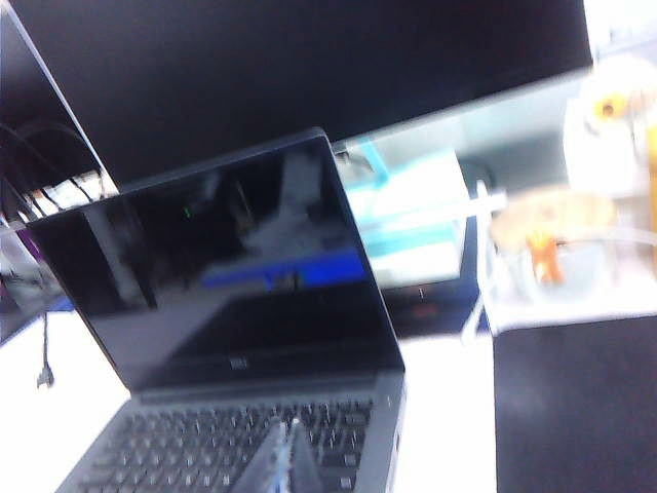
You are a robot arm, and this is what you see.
### How much approach distance remains between the fingertips and the black keyboard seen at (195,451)? No need to be exact.
19 centimeters

### Determine if the laptop is positioned left of the end effector. Reply YES or NO.
YES

### If I wanted my jaws lined up with the black keyboard, how far would I slide sideways? No need to be exact.
12 centimeters left

